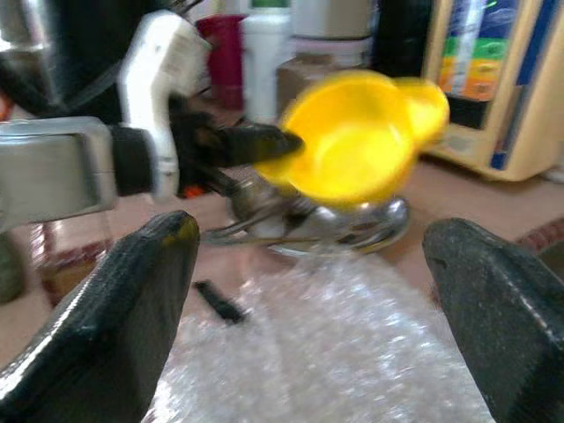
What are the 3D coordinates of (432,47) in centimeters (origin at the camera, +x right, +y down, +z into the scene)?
(17.7, -18.3, 40.5)

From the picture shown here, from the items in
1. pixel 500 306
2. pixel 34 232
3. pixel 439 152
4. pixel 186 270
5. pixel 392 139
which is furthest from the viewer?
pixel 439 152

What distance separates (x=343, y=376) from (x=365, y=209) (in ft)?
0.617

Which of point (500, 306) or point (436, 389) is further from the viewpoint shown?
point (436, 389)

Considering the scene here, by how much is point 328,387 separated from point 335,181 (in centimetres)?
15.6

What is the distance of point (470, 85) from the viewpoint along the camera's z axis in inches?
14.92

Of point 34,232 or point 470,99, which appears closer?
point 34,232

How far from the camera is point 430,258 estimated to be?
0.321 feet

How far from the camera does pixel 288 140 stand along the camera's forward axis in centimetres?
28.1

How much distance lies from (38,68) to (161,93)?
0.242 metres

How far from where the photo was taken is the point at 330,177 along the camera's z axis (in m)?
0.282

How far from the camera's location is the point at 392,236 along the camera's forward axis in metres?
0.285

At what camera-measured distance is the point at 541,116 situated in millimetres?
345

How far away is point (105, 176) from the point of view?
0.206 m

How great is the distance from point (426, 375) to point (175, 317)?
0.131 m

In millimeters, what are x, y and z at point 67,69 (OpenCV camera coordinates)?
(-218, -141, 364)

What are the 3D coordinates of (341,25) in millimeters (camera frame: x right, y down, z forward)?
(81, -232, 452)

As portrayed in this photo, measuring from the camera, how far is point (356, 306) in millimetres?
198

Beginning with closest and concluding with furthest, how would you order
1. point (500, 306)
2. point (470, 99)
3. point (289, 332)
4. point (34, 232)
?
1. point (500, 306)
2. point (289, 332)
3. point (34, 232)
4. point (470, 99)

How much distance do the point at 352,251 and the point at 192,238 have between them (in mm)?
153

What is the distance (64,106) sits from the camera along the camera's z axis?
38.2 cm

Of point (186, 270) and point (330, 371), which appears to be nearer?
point (186, 270)

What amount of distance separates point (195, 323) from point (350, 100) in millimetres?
207
